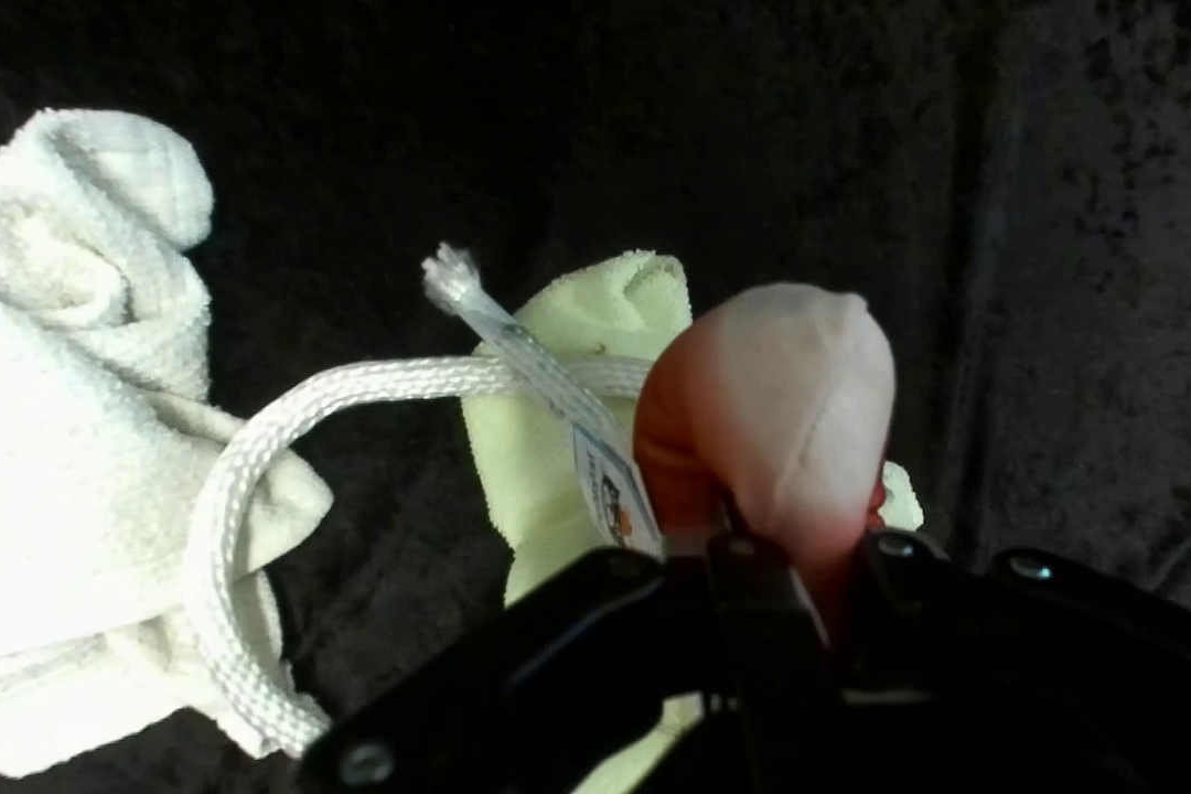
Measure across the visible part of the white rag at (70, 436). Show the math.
Actual size ≈ 19.9 cm
Edge pixels: (43, 111), (96, 746)
Size in pixels = √((96 − 43)² + (746 − 111)²) = 637 px
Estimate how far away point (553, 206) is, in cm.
27.7
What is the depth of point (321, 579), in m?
0.275
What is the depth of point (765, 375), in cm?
14.4
